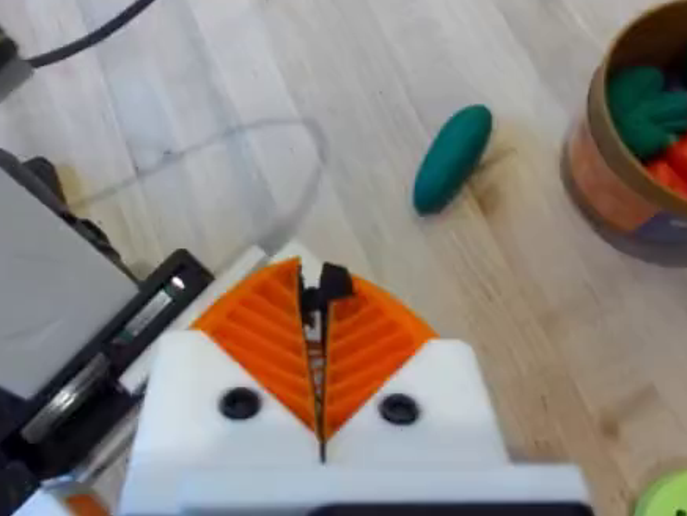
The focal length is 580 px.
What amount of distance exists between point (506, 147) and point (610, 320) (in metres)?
0.142

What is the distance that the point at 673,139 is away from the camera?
36.9cm

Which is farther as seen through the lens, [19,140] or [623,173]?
[19,140]

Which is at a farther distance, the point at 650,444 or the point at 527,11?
the point at 527,11

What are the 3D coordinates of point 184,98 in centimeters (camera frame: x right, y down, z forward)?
(-12.8, -12.9, 45.6)

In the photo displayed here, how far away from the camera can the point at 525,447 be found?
1.242 feet

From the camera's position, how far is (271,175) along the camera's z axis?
43.6 centimetres

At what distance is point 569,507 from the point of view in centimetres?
10.9

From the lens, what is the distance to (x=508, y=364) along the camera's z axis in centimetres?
39.3

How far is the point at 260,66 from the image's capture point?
0.461 meters

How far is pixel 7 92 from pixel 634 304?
38.9 cm

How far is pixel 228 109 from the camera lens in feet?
1.483

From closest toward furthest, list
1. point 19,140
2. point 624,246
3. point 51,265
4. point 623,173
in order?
point 51,265
point 623,173
point 624,246
point 19,140

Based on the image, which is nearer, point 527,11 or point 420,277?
point 420,277

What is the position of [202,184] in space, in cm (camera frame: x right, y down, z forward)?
(-10.9, -5.6, 43.6)

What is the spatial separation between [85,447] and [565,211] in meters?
0.344

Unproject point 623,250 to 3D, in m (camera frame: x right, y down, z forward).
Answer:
(0.193, -0.005, 0.412)

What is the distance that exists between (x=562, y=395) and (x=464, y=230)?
0.419 feet

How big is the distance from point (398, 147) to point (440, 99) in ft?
0.169

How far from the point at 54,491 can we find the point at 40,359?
0.185 feet

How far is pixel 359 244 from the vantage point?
419mm

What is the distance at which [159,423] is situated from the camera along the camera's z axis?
13.5 cm

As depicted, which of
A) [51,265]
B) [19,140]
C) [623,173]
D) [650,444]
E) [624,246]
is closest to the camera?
[51,265]
